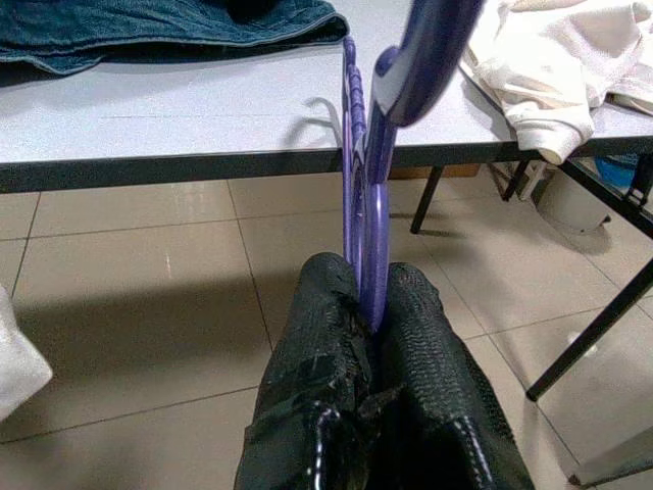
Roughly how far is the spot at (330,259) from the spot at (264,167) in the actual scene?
about 15.3 centimetres
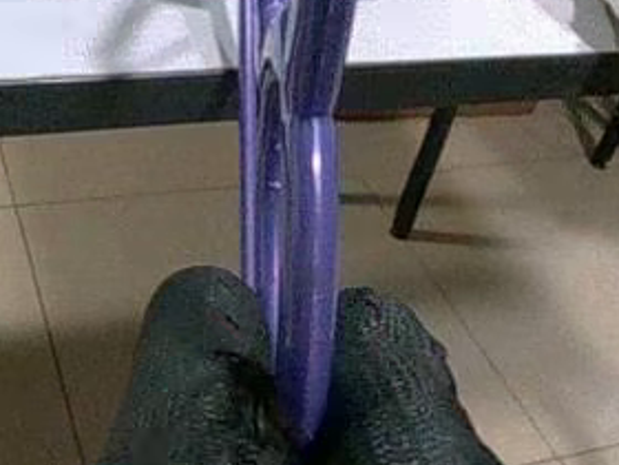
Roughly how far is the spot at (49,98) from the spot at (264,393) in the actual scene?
about 16.0 centimetres
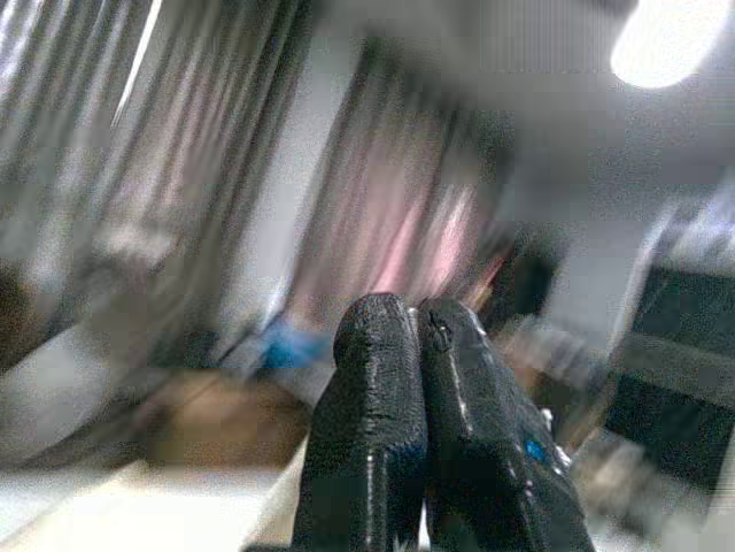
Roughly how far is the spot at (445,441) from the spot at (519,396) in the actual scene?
about 1.5 centimetres
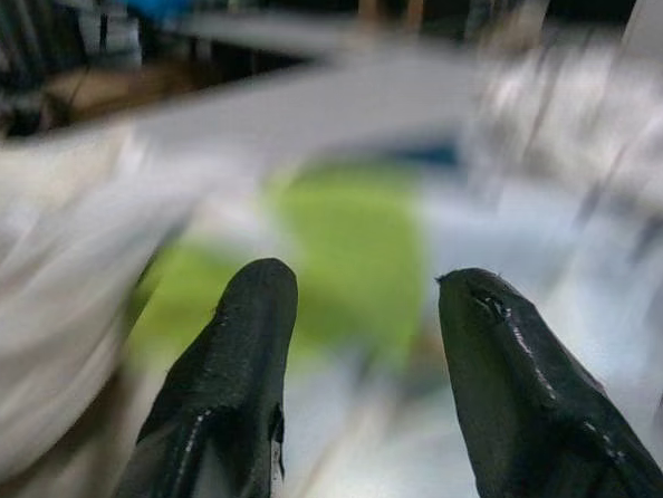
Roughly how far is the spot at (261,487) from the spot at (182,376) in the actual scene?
about 2.3 centimetres
